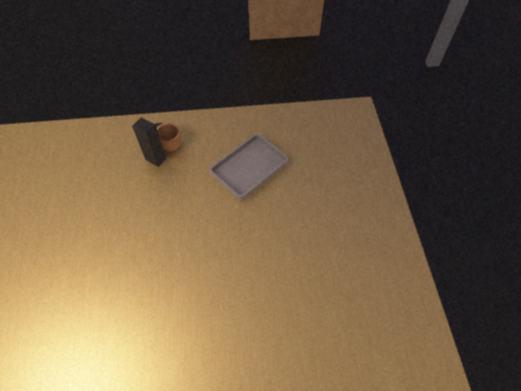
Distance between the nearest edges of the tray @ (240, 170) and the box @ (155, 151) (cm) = 11.7 cm
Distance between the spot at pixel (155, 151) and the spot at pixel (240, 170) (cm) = 19.4 cm
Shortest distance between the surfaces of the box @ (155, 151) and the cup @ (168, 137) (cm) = 0.8 cm
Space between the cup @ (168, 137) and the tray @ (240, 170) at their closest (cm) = 10.3 cm
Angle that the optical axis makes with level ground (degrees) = 58°
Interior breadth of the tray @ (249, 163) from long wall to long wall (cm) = 10.2 cm
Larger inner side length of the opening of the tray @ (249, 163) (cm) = 14.8 cm
